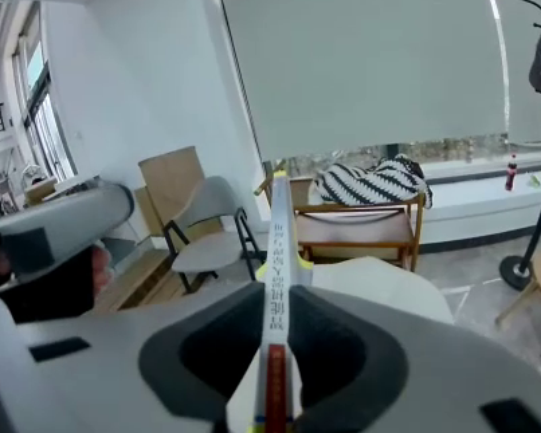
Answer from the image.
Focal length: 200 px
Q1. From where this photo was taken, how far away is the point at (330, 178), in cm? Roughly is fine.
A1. 85 centimetres

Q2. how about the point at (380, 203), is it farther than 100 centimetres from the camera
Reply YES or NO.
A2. NO

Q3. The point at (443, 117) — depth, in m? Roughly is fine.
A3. 0.91 metres

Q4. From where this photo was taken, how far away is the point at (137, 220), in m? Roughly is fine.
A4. 1.79 metres

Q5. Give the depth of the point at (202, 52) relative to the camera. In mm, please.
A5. 961 millimetres

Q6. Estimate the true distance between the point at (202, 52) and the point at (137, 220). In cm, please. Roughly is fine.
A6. 160 centimetres

